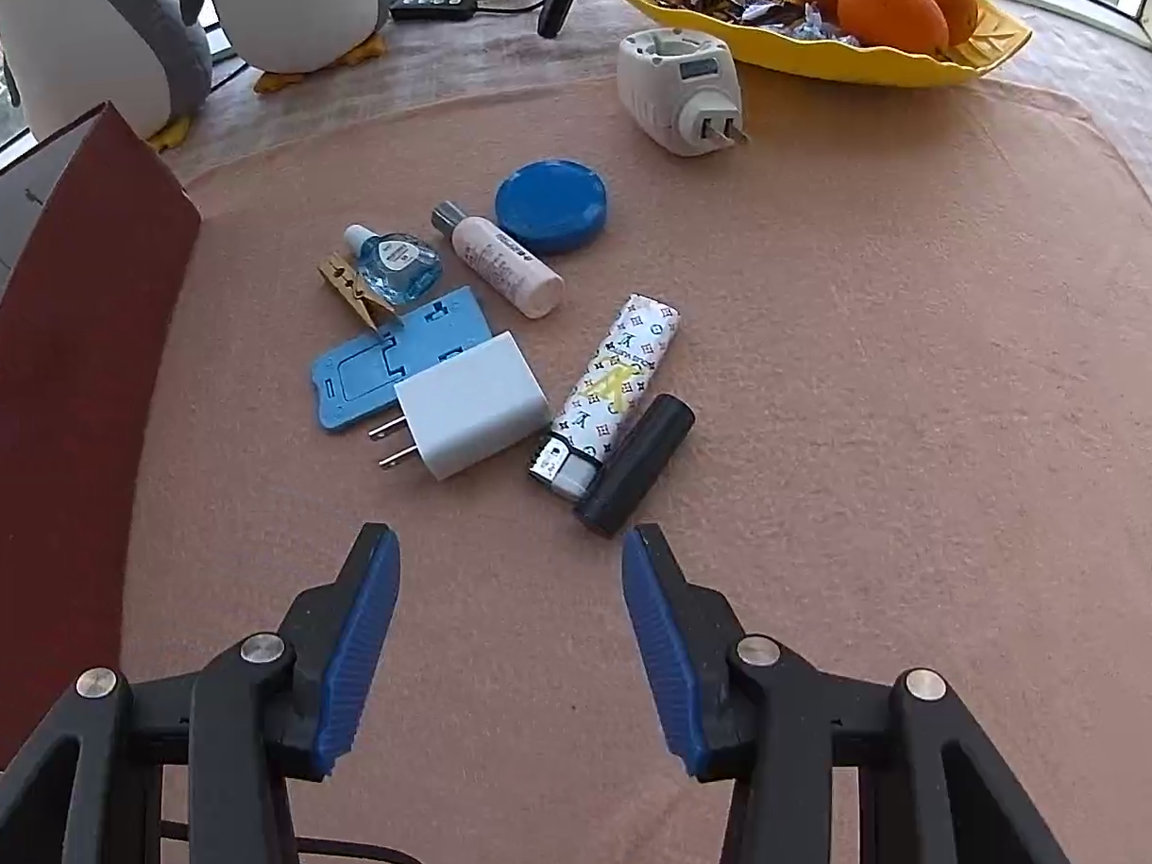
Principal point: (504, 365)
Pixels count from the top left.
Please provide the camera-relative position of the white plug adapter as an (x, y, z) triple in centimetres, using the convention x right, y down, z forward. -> (7.9, -13.2, 23.2)
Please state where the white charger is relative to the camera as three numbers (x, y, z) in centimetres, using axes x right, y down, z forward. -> (-1.5, 0.9, 19.5)
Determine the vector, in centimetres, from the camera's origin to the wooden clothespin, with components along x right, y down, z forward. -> (-6.8, -4.2, 24.3)
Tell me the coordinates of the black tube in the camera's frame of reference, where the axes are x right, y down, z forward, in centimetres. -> (4.1, 2.5, 18.7)
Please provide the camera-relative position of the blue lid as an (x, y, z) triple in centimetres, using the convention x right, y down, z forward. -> (1.9, -8.0, 24.6)
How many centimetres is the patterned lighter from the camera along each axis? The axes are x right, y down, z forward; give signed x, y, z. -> (3.8, 0.2, 20.4)
